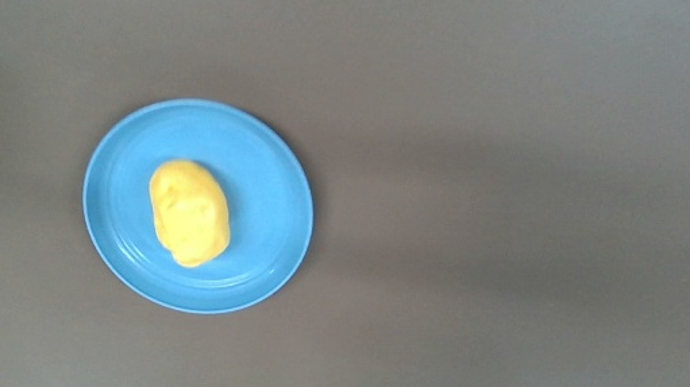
Input: Determine the physical width of the light-blue plate at (255, 169). Report lengths in metres.
Output: Around 0.20 meters, I'd say.
Input: How far is the light-blue plate at (255, 169) from me, looking through this camera? Report lengths in metres.
Output: Roughly 0.44 meters.
